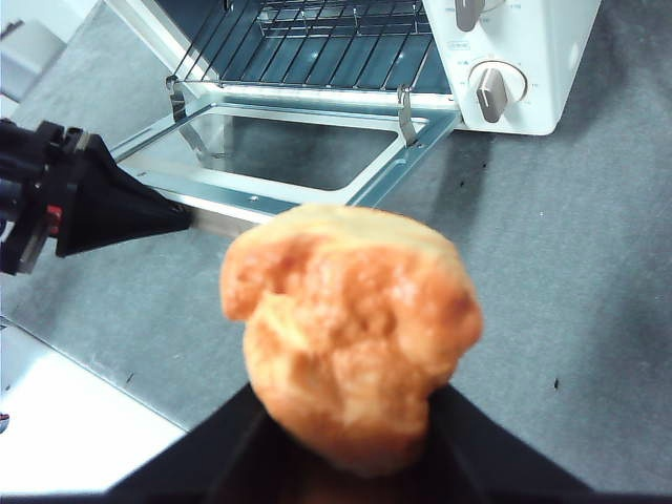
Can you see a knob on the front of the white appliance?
Yes, there is a knob on its front panel.
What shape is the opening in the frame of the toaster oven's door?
Roughly rectangular
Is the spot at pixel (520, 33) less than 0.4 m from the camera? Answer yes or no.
Yes.
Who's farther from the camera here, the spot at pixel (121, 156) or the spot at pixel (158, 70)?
The spot at pixel (158, 70).
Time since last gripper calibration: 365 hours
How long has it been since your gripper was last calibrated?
It has been 365 hours since my gripper was last calibrated.
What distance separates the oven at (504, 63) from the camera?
0.284 m.
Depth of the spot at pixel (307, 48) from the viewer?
0.502 m.
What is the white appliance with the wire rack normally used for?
It is normally used for toasting or baking food.
